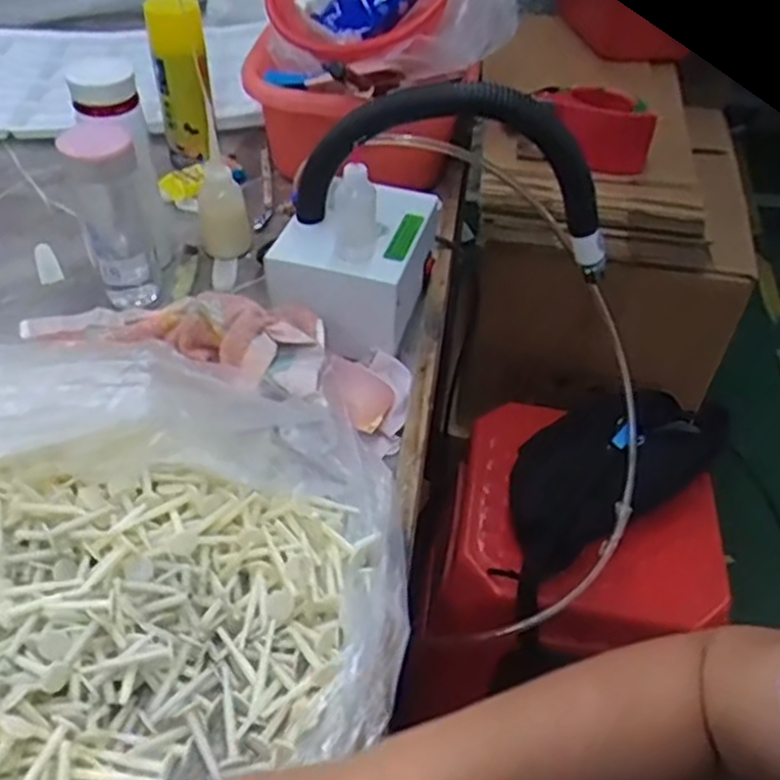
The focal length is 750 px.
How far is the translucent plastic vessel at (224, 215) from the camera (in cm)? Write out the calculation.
Endpoints: (210, 160), (232, 259)
Actual size: about 11.2 cm
Size in pixels = sqrt((232 - 210)^2 + (259 - 160)^2) = 101 px
Distance = focal length * actual size / size in pixels = 750 * 11.2 / 101 = 83.2 cm
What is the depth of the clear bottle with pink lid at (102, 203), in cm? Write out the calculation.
Endpoints: (88, 120), (132, 308)
Actual size: about 18.8 cm
Size in pixels = sqrt((132 - 88)^2 + (308 - 120)^2) = 193 px
Distance = focal length * actual size / size in pixels = 750 * 18.8 / 193 = 73.1 cm
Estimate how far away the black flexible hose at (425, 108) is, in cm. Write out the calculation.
Endpoints: (303, 169), (594, 183)
Actual size: about 25.7 cm
Size in pixels = sqrt((594 - 303)^2 + (183 - 169)^2) = 291 px
Distance = focal length * actual size / size in pixels = 750 * 25.7 / 291 = 66.2 cm
